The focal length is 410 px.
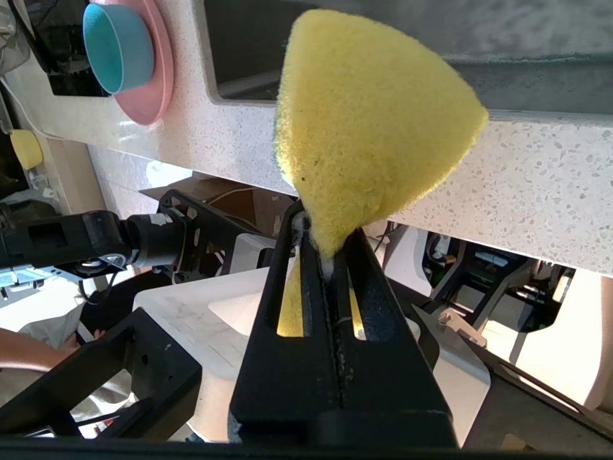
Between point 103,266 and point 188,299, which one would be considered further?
point 103,266

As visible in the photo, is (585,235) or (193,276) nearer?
(585,235)

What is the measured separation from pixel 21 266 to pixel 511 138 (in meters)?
0.553

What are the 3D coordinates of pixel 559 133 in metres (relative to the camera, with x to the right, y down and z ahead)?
(0.160, -0.061, 0.272)

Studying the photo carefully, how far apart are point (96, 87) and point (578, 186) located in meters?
0.763

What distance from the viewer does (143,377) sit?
30.4cm

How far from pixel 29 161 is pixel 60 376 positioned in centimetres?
111.8

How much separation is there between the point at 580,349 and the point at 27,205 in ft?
4.920

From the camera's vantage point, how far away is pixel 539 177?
0.948ft

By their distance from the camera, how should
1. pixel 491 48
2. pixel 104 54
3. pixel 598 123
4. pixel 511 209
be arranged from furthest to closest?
pixel 104 54
pixel 491 48
pixel 511 209
pixel 598 123

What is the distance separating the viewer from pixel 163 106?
0.543 meters

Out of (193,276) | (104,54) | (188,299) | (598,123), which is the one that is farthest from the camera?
(193,276)

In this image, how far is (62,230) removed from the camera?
546 millimetres

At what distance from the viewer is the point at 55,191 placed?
1199mm

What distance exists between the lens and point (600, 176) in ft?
0.872

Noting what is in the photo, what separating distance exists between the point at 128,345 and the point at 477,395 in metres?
0.314

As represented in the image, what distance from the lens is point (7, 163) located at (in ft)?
3.941

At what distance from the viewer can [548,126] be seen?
27.5cm

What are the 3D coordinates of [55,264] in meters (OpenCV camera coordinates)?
(-0.333, 0.046, 0.525)

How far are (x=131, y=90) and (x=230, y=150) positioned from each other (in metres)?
0.214

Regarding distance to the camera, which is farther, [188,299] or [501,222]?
[188,299]

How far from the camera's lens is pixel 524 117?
0.284 metres

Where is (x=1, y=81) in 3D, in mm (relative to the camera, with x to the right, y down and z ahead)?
(-812, -396, 1044)
